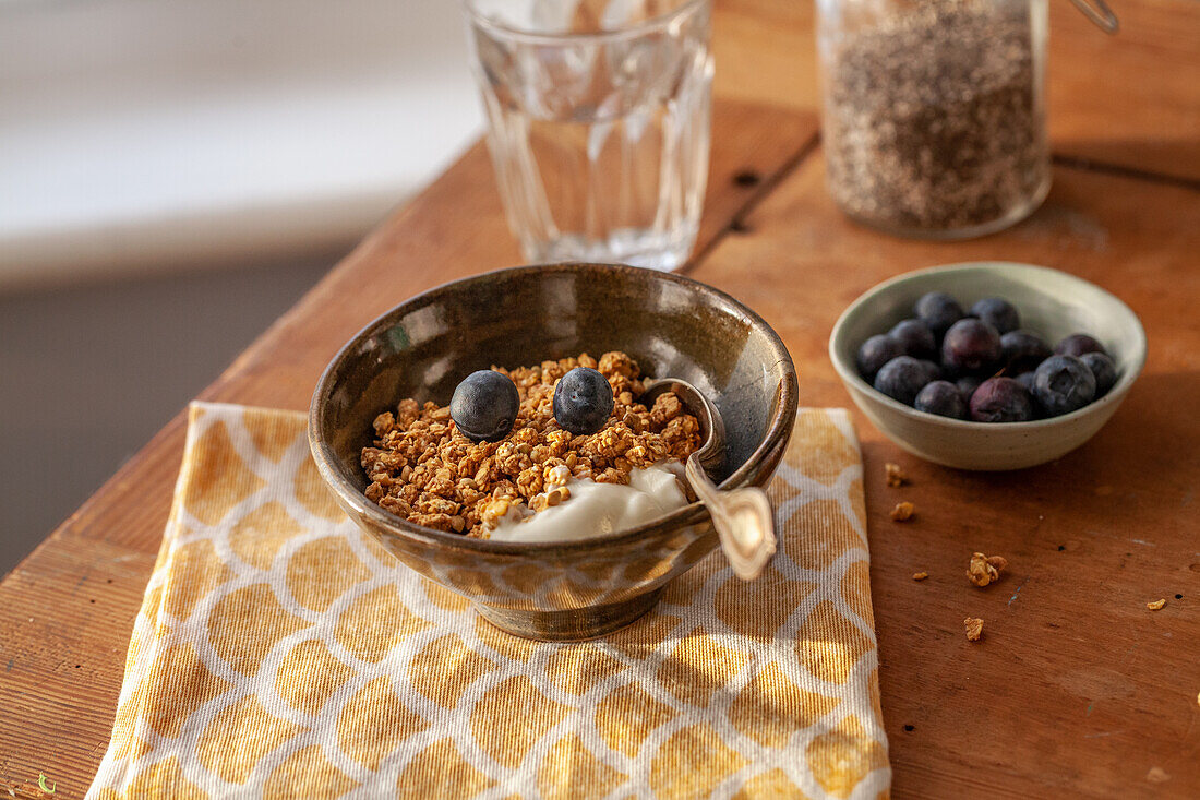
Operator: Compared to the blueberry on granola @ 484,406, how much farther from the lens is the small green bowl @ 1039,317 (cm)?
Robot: 8.2
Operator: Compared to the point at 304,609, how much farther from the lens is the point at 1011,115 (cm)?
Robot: 13.4
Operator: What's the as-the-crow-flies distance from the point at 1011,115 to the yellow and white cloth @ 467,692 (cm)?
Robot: 31.1
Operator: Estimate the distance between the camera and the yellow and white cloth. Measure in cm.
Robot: 50.9
